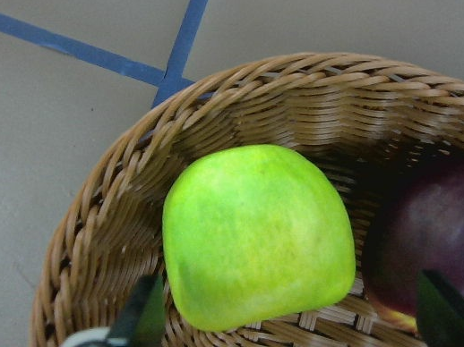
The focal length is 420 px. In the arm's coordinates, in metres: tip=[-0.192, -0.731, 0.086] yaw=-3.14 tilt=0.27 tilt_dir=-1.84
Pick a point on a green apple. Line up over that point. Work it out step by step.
Green apple: at (259, 241)
Spot straight below the gripper: (286, 282)
Error right in the picture ≈ -0.011 m
Error up in the picture ≈ 0.016 m
Picture right, in the arm's axes = (cos(yaw), sin(yaw)) = (cos(-3.14), sin(-3.14)) = (-1.000, -0.002)
Picture up, in the arm's axes = (-sin(yaw), cos(yaw)) = (0.002, -1.000)
Move = error right × picture right + error up × picture up = -0.011 × (-1.000, -0.002) + 0.016 × (0.002, -1.000) = (0.011, -0.016) m
New position = tip + move = (-0.192, -0.731) + (0.011, -0.016) = (-0.181, -0.747) m
Distance to move = √(0.011² + (-0.016)²) = 0.019 m
Lined up before moving (within 0.02 m)? 0.019 < 0.02, so yes
